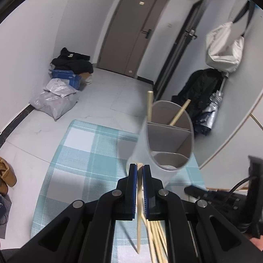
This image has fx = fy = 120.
Please identify which of pixel (116, 137) and the holder located at (167, 134) is nearest the camera.
the holder located at (167, 134)

Does pixel (215, 222) fall at a range of less than 23 mm from the camera? Return a boolean.
false

I'm wondering how far the holder located at (167, 134) is from pixel (215, 222).
about 202 mm

Does pixel (127, 130) fall at a range of less than 2000 mm from the camera? Return a boolean.
true

Which is nearer to us in this shot, pixel (87, 64) or pixel (114, 75)?
pixel (87, 64)

how far away is pixel (75, 117) from the camera in this shot
about 1014 mm

What's the depth of pixel (232, 130) in this frame?
about 382 mm

How far does pixel (75, 117) sit from pixel (232, 130)?
about 1100 mm

